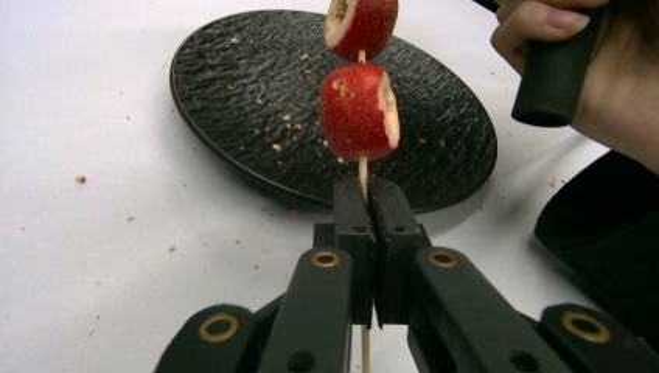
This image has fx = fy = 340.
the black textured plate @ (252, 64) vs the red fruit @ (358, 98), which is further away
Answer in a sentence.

Comparing the red fruit @ (358, 98) and the black textured plate @ (252, 64), the more distant object is the black textured plate.

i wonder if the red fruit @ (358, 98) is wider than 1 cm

Yes.

